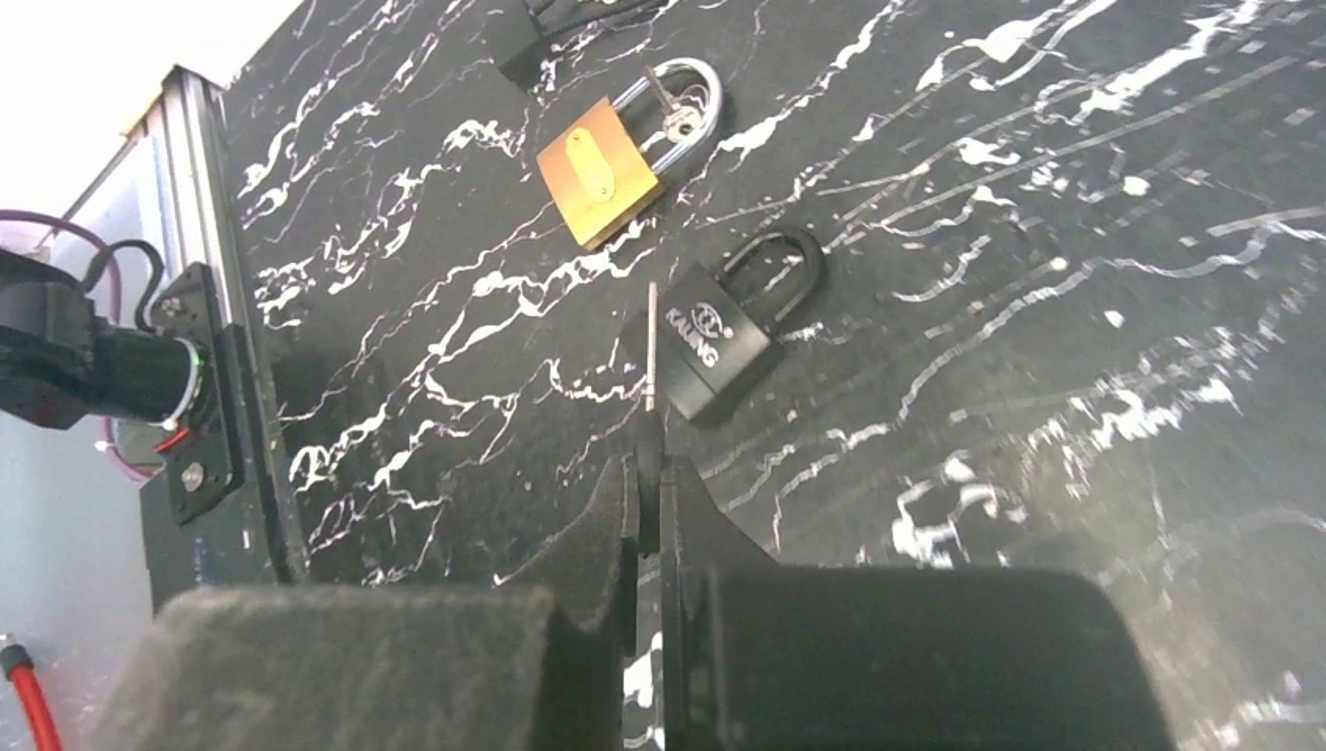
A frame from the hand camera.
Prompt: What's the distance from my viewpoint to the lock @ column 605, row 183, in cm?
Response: ~32.9 cm

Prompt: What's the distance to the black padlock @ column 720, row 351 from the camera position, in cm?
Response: ~27.4 cm

